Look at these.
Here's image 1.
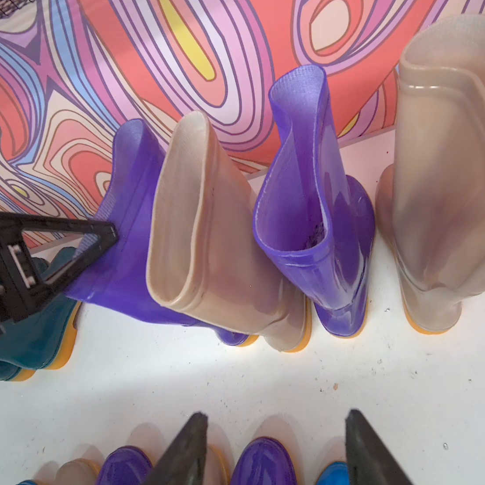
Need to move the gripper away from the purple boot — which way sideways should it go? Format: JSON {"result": "right"}
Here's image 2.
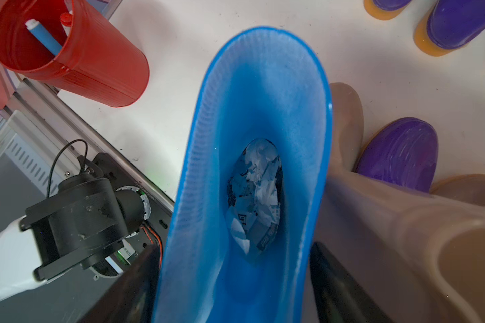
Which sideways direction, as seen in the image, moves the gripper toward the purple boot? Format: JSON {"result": "right"}
